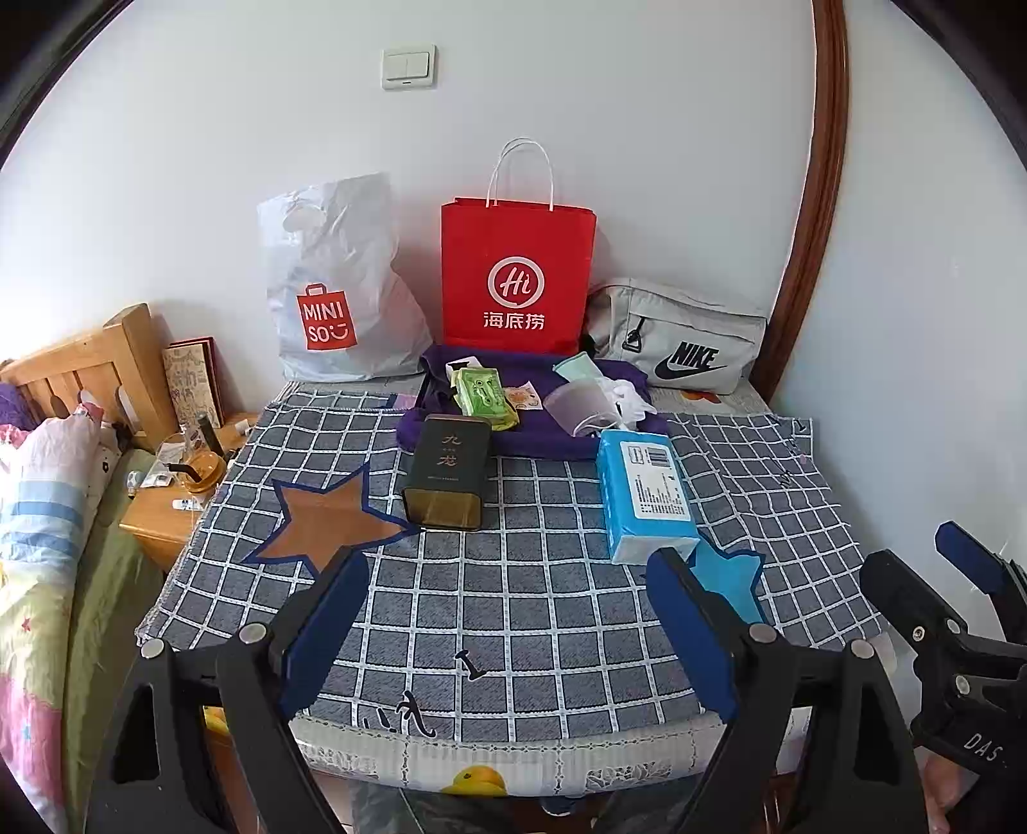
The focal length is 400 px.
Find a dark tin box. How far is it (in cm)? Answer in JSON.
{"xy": [447, 472], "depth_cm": 39.0}
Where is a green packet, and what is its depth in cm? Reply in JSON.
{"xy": [483, 392], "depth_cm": 49.5}
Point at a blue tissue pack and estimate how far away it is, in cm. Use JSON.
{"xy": [645, 494], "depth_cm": 39.1}
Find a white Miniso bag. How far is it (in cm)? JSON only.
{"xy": [334, 289], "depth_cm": 46.5}
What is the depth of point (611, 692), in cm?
28.7
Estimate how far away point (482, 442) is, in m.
0.430
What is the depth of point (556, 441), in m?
0.482
